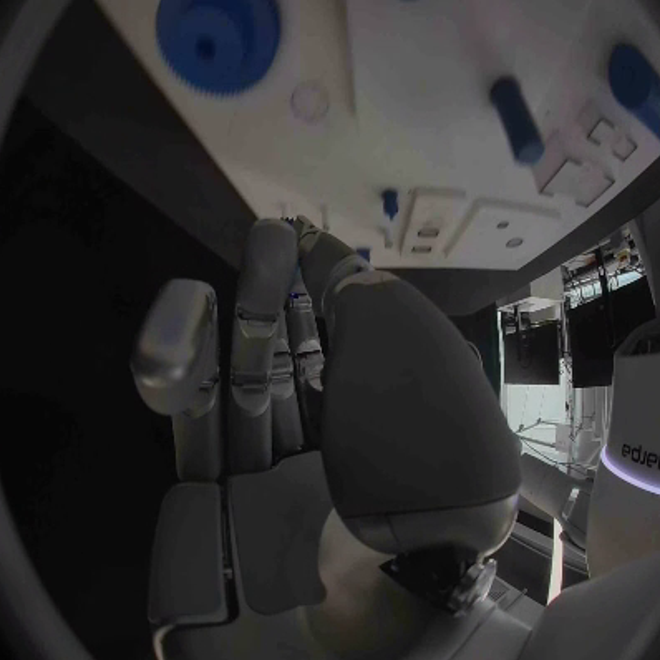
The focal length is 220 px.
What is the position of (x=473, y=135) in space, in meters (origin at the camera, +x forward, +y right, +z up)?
(0.104, 0.093, 0.102)

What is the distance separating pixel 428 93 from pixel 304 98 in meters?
0.070

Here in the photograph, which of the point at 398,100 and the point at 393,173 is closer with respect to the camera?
the point at 398,100

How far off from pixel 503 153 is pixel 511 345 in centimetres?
189.5

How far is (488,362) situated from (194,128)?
5.327 feet

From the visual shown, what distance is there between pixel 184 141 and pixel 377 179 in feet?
0.513

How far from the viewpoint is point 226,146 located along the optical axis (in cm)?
13.2

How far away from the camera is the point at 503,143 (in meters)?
0.102

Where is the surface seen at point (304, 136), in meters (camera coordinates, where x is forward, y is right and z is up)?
(0.129, -0.019, 0.105)

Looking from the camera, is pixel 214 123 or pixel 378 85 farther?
pixel 214 123

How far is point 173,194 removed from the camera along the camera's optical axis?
177 mm

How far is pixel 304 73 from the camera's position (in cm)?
8.8

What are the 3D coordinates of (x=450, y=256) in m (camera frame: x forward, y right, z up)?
(0.267, 0.163, 0.079)

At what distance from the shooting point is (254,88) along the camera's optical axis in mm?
94

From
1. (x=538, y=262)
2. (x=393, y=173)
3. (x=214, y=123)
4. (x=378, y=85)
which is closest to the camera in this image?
(x=378, y=85)

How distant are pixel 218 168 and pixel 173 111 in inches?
2.26

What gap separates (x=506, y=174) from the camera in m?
0.129

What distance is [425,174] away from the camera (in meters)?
0.153

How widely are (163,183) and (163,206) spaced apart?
0.129 feet

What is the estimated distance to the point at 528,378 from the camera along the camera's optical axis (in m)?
1.226

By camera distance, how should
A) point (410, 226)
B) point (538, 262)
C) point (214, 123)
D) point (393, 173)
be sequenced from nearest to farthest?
point (214, 123), point (393, 173), point (410, 226), point (538, 262)

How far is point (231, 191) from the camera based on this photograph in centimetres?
18.3

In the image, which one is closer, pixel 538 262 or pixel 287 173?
pixel 287 173
